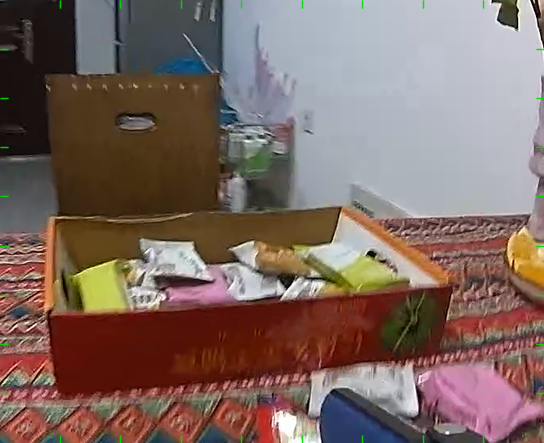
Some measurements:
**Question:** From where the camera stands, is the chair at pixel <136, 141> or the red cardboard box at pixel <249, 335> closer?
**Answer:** red cardboard box

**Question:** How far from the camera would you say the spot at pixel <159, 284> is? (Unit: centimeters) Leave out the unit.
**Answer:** 56.4

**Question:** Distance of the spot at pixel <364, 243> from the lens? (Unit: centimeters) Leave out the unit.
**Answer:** 63.8

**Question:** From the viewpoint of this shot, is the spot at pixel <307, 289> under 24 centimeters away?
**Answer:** No.

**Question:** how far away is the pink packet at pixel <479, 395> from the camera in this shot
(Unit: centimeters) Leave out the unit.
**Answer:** 42.0

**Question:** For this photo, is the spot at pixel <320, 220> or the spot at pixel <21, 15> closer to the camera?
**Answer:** spot at pixel <320, 220>

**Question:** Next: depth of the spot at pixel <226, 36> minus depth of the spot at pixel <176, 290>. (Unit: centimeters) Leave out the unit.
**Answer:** 251.4

